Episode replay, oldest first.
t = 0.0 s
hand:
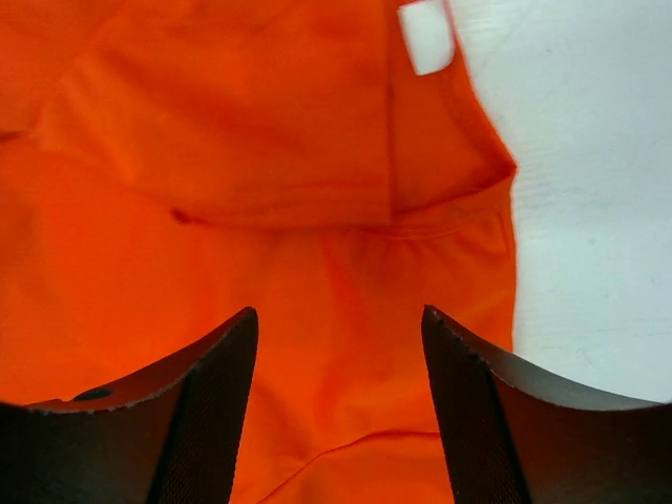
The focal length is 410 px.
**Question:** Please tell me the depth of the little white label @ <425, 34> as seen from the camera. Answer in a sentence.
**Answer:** Relative to the camera, the little white label @ <425, 34> sits at a depth of 16.5 cm.

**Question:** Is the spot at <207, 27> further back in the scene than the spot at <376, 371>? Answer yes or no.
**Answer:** no

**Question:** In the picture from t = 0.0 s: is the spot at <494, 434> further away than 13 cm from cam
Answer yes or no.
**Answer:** no

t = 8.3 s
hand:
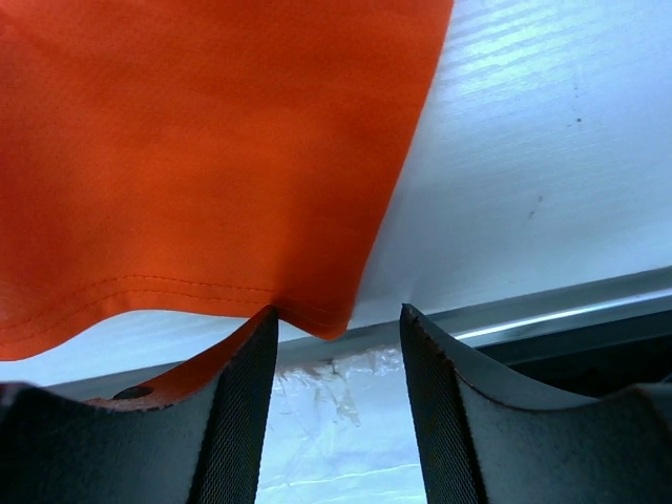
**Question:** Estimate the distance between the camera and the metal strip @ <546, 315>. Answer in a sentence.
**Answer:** Relative to the camera, the metal strip @ <546, 315> sits at a depth of 15.5 cm.

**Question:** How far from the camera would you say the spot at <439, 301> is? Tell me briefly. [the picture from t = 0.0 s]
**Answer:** The spot at <439, 301> sits 21.1 cm from the camera.

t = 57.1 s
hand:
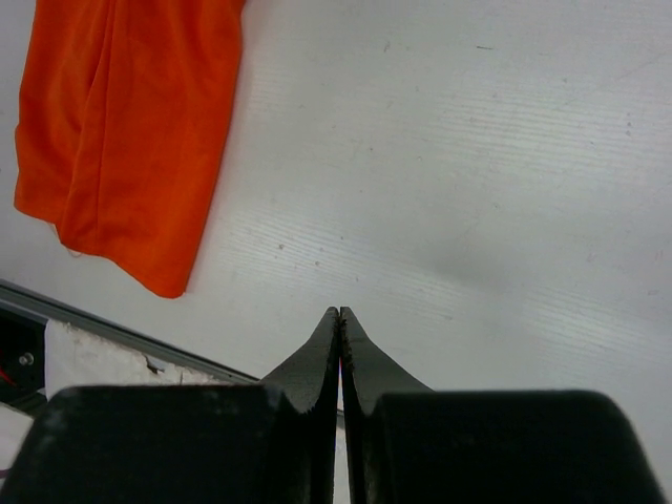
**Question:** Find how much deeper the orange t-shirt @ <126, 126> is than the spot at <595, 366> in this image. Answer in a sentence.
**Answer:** Subtracting the depth of the spot at <595, 366> from that of the orange t-shirt @ <126, 126> gives 6.8 cm.

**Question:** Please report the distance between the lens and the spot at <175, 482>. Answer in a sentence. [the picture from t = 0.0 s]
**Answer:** The camera is separated from the spot at <175, 482> by 7.6 cm.

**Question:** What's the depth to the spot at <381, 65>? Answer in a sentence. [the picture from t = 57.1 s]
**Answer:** The picture puts the spot at <381, 65> at a depth of 27.2 cm.

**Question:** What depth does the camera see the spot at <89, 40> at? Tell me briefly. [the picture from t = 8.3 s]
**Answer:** The spot at <89, 40> is at a depth of 9.9 cm.

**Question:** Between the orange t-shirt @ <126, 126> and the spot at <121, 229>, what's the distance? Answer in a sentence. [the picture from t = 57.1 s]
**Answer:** The 3D distance between the orange t-shirt @ <126, 126> and the spot at <121, 229> comes to 8.4 cm.

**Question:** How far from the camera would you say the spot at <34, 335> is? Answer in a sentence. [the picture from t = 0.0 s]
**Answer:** Relative to the camera, the spot at <34, 335> sits at a depth of 23.6 cm.

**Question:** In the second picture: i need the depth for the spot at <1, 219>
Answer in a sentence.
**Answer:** From where the picture was taken, the spot at <1, 219> is about 11.6 cm away.

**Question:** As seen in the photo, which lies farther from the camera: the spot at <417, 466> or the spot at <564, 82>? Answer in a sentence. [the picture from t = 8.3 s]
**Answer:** Depth comparison of the spot at <417, 466> and the spot at <564, 82>: the farther is the spot at <417, 466>.

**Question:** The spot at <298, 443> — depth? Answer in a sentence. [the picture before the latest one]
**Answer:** The picture puts the spot at <298, 443> at a depth of 19.3 cm.

